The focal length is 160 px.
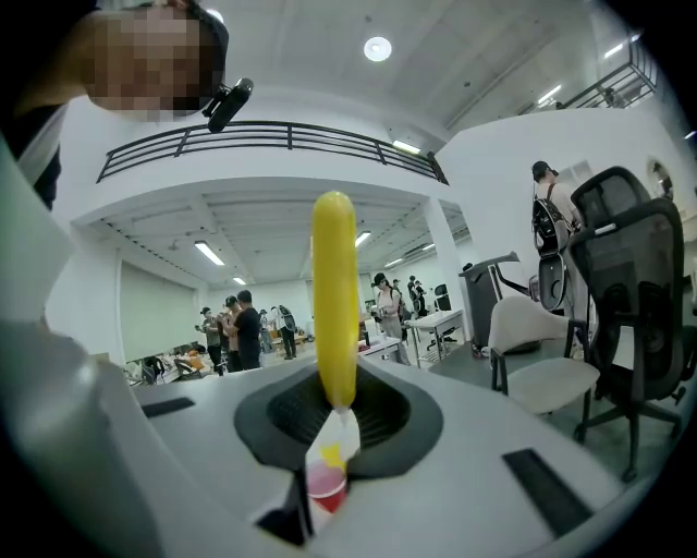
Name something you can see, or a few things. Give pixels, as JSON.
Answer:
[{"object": "cup", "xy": [328, 485]}]

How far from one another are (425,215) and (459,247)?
3675 millimetres

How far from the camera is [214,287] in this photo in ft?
16.79

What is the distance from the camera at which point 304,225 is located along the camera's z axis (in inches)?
122.24

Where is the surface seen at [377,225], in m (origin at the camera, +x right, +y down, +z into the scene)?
(0.725, -1.194, 3.748)

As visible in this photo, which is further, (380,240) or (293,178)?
(380,240)

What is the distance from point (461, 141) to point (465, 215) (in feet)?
4.98

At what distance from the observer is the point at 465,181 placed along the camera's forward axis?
97.89 inches

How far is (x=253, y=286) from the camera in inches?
219.66

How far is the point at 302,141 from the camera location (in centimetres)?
198.4

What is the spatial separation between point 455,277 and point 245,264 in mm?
5041

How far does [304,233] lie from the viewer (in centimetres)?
346.5

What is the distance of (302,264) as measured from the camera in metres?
5.36

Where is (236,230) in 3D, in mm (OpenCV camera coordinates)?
(-2037, -840, 2679)

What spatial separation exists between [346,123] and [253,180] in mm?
2716

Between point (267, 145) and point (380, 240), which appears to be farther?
point (380, 240)

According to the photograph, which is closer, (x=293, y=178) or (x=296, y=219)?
(x=293, y=178)

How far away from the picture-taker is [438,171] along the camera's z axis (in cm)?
303.2
